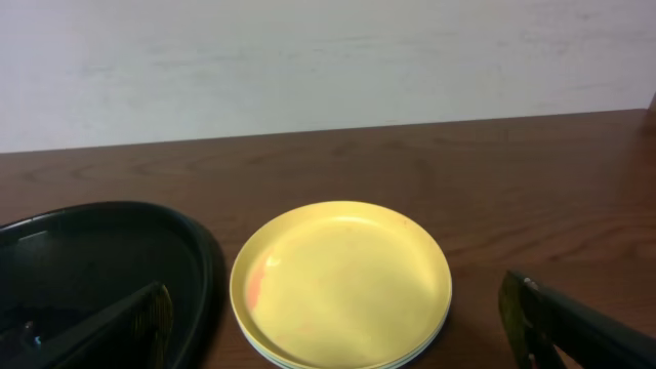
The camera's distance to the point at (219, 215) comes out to 413 mm.
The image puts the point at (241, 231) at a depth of 385 mm.
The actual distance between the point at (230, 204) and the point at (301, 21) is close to 307 mm.
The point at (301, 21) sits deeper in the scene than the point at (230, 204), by 85 mm.
